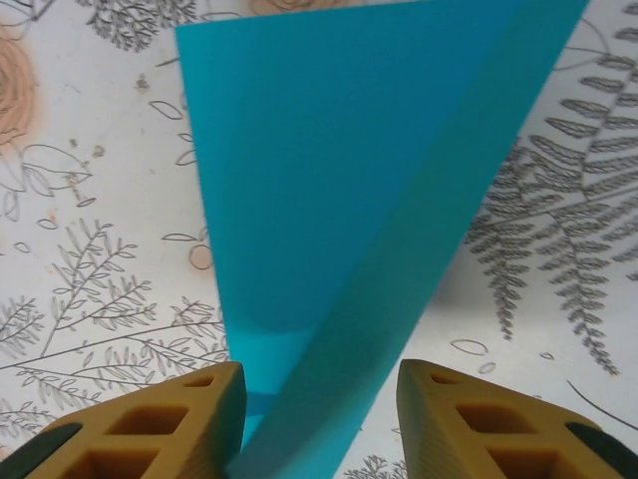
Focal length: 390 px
Input: What's the offset between my fingertips and the turquoise paper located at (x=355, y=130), per axis of my own frame?
A) 0in right, then 2in up, then 1in forward
B) 0in right, then 2in down, then 1in forward
Output: A)
